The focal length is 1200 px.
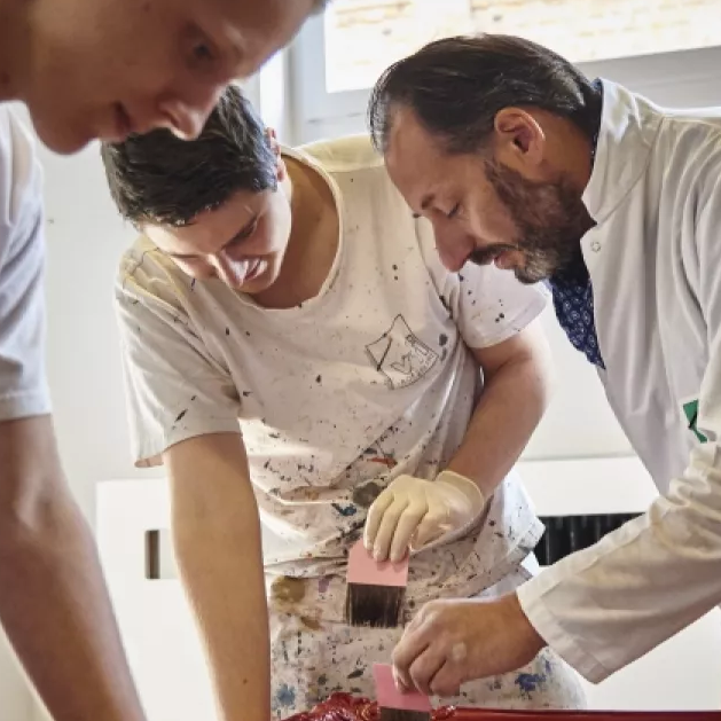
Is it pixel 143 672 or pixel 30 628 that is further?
pixel 143 672

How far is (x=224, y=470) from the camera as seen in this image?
55.8 inches

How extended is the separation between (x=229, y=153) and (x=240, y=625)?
0.53m

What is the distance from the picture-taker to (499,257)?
4.55 ft

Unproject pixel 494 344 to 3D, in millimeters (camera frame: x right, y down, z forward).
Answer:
(166, -20, 1478)

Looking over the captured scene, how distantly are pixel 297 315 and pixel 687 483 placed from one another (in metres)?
0.53

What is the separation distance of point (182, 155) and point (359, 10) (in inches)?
49.4

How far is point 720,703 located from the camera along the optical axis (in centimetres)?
172

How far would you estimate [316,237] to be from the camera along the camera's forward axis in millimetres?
1462

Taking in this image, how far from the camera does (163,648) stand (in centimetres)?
200

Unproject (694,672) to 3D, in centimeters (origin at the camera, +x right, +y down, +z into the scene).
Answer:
(52, 48, 182)

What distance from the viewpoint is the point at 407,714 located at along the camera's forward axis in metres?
1.14

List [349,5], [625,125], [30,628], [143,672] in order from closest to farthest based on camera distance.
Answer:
[30,628]
[625,125]
[143,672]
[349,5]

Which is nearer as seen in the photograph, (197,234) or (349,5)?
(197,234)

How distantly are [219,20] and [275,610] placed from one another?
2.81 feet

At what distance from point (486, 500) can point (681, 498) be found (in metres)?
0.39

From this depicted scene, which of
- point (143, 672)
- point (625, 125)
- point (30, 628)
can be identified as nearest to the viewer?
point (30, 628)

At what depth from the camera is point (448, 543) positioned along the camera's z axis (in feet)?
4.66

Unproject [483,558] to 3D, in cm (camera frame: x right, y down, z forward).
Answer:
(15, 24, 142)

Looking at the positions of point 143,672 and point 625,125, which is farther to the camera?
point 143,672

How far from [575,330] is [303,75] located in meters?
1.03

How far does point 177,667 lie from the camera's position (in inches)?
78.4

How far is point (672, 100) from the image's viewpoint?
208 centimetres
